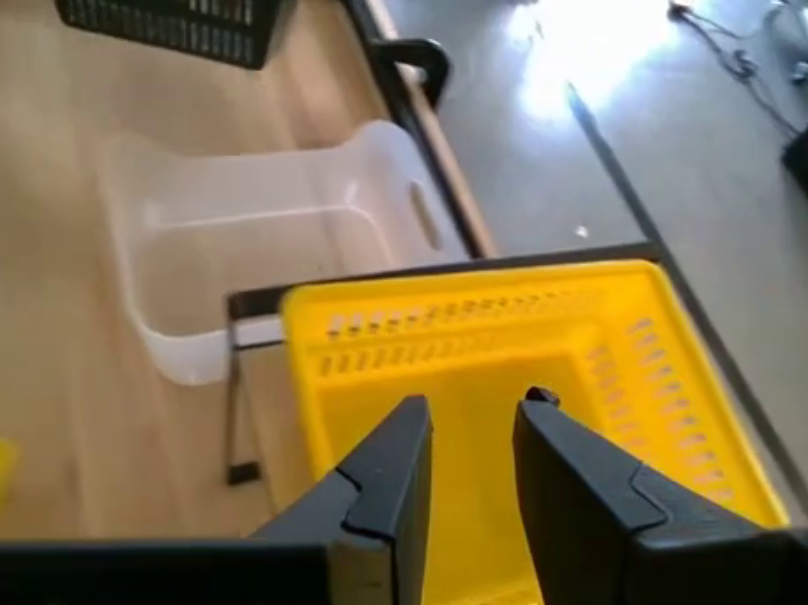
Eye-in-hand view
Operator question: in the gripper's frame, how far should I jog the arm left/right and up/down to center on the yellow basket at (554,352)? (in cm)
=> 5.1 to the right and 5.1 down
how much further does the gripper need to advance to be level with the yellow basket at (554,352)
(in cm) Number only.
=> 14.5
